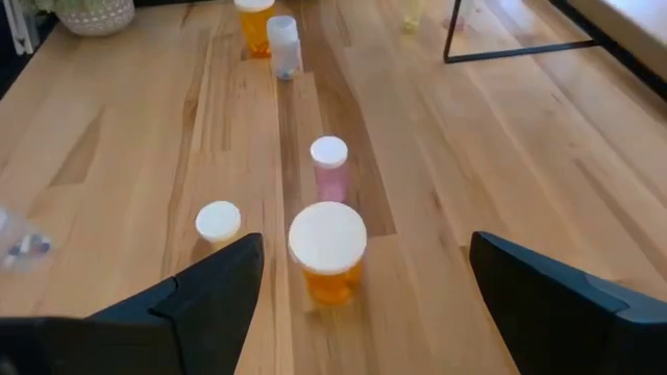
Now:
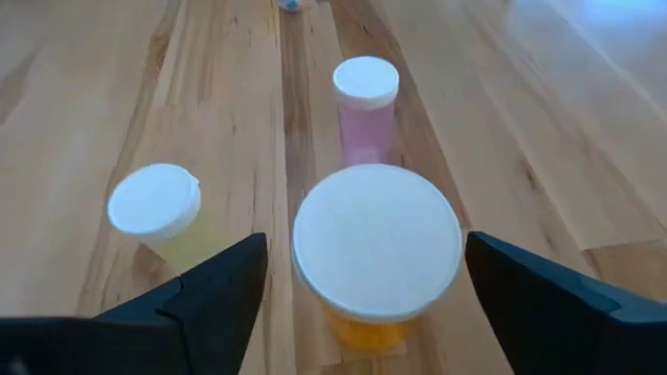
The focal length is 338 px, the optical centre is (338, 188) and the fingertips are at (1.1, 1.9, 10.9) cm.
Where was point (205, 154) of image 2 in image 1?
[230, 187]
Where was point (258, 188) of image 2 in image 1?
[265, 209]
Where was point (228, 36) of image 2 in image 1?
[239, 98]
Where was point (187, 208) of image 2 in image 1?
[235, 225]
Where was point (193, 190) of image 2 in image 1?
[238, 214]
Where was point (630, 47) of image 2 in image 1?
[515, 109]
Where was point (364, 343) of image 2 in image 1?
[327, 297]
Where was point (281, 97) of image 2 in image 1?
[279, 146]
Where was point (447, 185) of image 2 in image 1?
[383, 205]
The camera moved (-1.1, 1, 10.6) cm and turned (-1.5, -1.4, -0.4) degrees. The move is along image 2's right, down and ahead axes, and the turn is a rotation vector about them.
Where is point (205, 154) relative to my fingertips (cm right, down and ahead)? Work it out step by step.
Match in image 1: (230, 187)
Lens distortion: small
With the camera's turn undone = (230, 187) rotated by (1.5, 1.4, 0.4) degrees = (239, 177)
Parallax in x = 239 - 205 = 34 px
Pixels from centre = 239 - 338 = -99 px
Depth = (focal length · move right - pixels from centre · move ahead) / parallax = (338 · (-1.1) - (-99) · 10.6) / 34 = (-371.8 - (-1049.4)) / 34 = 677.6 / 34 = 19.9 cm
Right of the camera = (x - centre x) · depth / focal length = (205 - 338) · 19.9 / 338 = -7.8 cm
Down from the camera = (y - centre y) · depth / focal length = (154 - 188) · 19.9 / 338 = -2.0 cm
Offset = (right, down, depth) - fingertips = (-7.8, -2.0, 19.9) - (1.1, 1.9, 10.9) = (-8.9, -3.9, 9.0) cm
Would the fingertips close on that exact spot? no
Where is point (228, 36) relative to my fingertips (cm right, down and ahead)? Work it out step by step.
Match in image 1: (239, 98)
Lens distortion: small
With the camera's turn undone = (239, 98) rotated by (1.5, 1.4, 0.4) degrees = (248, 88)
Parallax in y = 88 - 36 = 52 px
Pixels from centre = 88 - 188 = -100 px
Depth = (focal length · move down - pixels from centre · move ahead) / parallax = (338 · 1 - (-100) · 10.6) / 52 = (338 - (-1060)) / 52 = 1398 / 52 = 26.9 cm
Right of the camera = (x - centre x) · depth / focal length = (228 - 338) · 26.9 / 338 = -8.8 cm
Down from the camera = (y - centre y) · depth / focal length = (36 - 188) · 26.9 / 338 = -12.1 cm
Offset = (right, down, depth) - fingertips = (-8.8, -12.1, 26.9) - (1.1, 1.9, 10.9) = (-9.9, -14.0, 16.0) cm
Would the fingertips close on that exact spot? no
